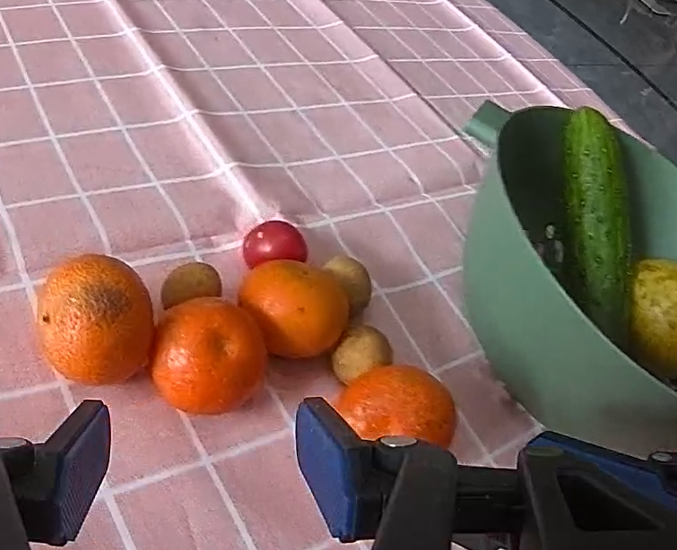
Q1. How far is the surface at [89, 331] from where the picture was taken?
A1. Around 21.0 centimeters

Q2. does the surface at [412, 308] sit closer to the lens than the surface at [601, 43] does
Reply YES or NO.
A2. YES

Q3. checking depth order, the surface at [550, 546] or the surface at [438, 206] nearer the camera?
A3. The surface at [550, 546]

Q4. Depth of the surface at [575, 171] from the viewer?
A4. Around 33.8 centimeters

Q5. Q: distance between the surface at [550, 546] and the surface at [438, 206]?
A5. Around 32.3 centimeters

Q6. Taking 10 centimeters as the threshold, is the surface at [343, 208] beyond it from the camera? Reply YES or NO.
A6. YES

